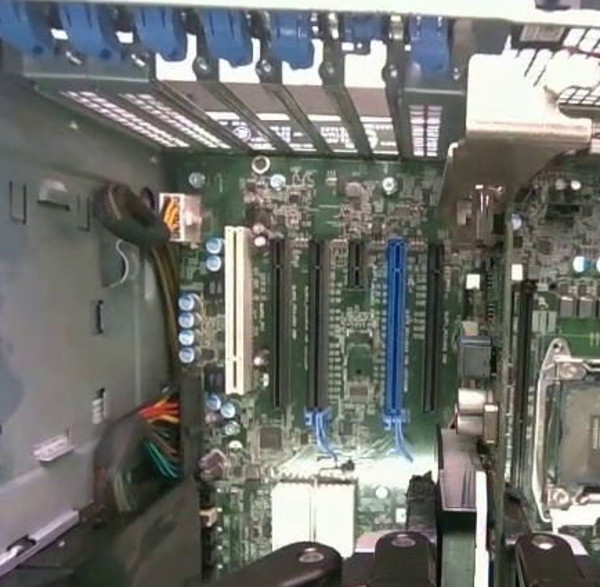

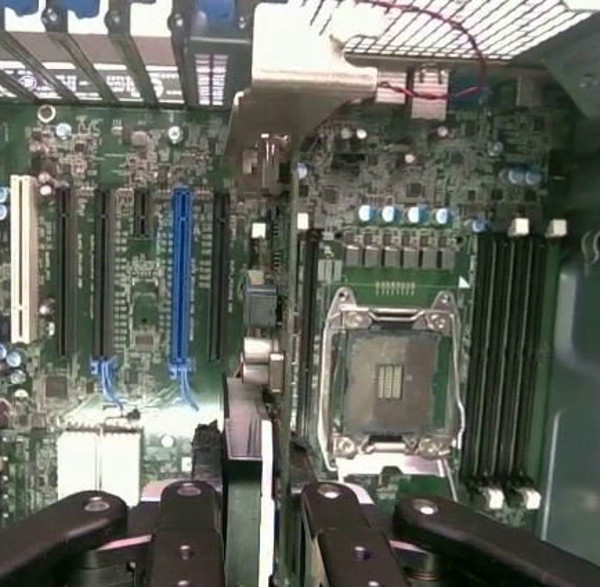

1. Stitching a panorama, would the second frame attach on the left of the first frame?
No.
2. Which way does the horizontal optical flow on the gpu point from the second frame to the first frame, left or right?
Right.
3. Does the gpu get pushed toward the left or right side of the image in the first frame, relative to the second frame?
Right.
